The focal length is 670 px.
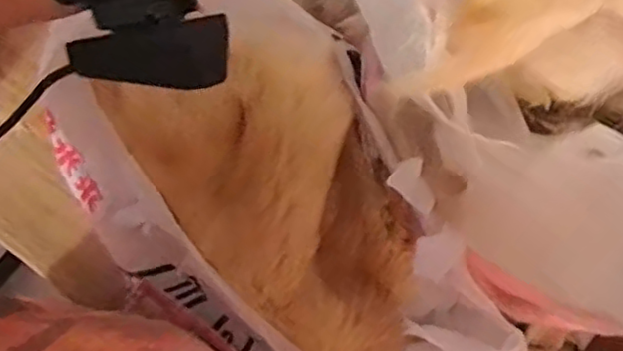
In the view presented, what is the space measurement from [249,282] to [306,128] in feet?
0.302

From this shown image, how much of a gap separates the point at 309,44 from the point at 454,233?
136 mm

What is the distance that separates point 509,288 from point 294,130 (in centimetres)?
17.4

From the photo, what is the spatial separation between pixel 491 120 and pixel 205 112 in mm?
152

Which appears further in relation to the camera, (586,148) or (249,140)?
(249,140)

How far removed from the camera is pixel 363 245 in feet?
1.325

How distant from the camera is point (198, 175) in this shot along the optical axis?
37.6 centimetres

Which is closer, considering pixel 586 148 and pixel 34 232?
pixel 586 148

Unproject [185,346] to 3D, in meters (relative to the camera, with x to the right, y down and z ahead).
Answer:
(-0.063, 0.086, 0.336)

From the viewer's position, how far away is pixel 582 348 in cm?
48.3

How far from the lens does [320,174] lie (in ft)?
1.180

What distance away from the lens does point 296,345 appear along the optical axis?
38.1cm

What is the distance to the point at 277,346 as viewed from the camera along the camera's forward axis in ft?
1.282

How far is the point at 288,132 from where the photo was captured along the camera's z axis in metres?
0.351

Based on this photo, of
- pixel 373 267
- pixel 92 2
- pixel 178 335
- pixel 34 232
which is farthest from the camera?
pixel 34 232

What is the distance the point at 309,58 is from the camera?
356 millimetres

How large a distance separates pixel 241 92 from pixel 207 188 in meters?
0.059

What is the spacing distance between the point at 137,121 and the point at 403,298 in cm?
19.4

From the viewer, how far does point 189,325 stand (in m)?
0.370

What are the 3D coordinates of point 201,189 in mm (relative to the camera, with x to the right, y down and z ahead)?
(-62, 8, 377)

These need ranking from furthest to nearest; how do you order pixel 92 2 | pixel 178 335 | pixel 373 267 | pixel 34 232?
pixel 34 232 → pixel 373 267 → pixel 178 335 → pixel 92 2

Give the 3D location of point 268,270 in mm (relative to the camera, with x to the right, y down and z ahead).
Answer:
(-23, 52, 366)

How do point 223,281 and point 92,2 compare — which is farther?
point 223,281
